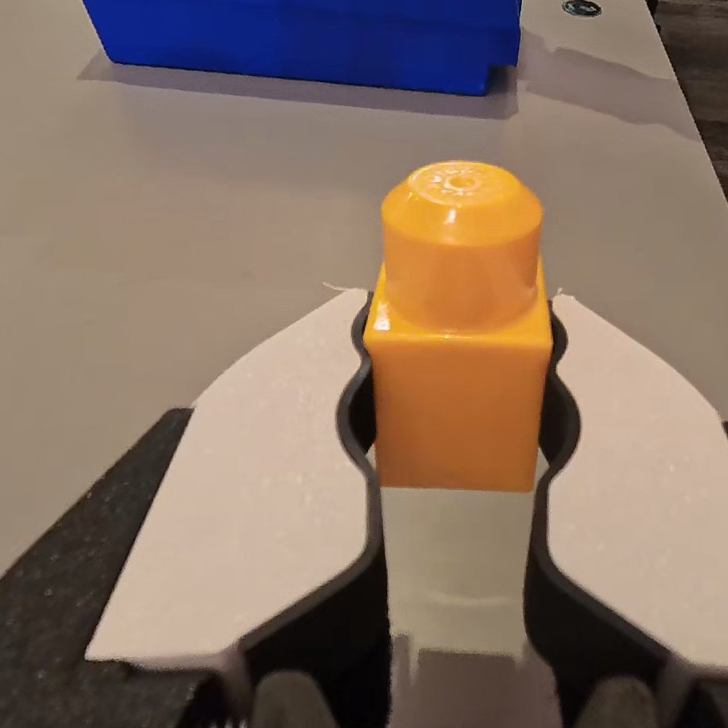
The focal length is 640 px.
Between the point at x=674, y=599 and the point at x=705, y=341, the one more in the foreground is the point at x=674, y=599.
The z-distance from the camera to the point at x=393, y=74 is 44.3 centimeters.
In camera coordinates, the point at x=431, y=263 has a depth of 9.9 centimeters.
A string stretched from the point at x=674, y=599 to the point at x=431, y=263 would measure 5.8 centimeters.
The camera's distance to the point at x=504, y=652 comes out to 21.2 centimeters.
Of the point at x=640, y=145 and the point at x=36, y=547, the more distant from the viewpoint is the point at x=640, y=145.
